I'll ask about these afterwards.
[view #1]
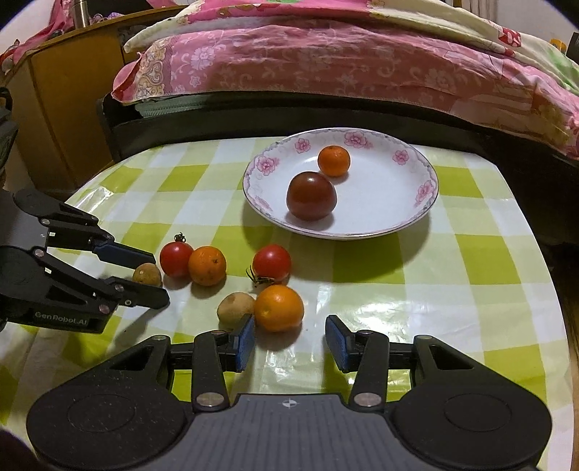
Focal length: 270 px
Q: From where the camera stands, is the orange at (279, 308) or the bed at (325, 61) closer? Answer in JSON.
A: {"answer": "orange"}
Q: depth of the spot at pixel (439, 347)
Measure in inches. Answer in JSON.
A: {"answer_in": 3.1}
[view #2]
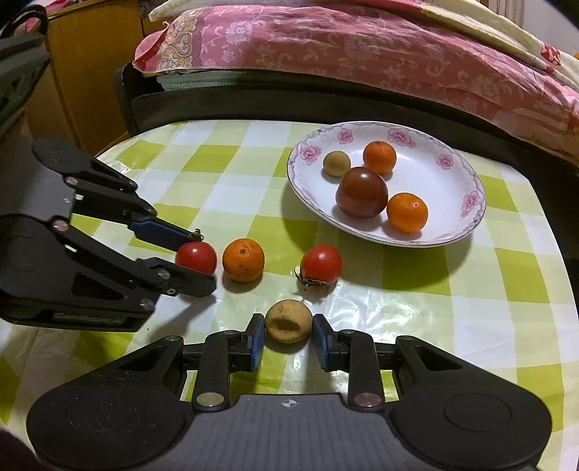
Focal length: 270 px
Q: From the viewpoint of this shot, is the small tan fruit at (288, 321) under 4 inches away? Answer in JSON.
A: {"answer": false}
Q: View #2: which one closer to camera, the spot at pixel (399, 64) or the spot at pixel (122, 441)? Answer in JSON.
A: {"answer": "spot at pixel (122, 441)"}
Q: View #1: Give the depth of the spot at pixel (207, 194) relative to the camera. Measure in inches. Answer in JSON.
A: {"answer_in": 11.4}
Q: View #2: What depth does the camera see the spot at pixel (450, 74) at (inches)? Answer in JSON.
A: {"answer_in": 8.8}
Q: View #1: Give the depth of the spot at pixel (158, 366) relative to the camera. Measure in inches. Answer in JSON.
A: {"answer_in": 2.6}
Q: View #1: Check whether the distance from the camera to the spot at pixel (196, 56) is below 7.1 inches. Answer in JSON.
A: {"answer": false}
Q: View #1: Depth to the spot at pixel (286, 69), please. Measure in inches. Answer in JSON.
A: {"answer_in": 11.3}
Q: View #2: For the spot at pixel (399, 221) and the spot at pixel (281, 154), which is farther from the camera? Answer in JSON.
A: {"answer": "spot at pixel (281, 154)"}
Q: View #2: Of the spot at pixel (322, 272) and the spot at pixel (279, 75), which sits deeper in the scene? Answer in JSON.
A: {"answer": "spot at pixel (279, 75)"}
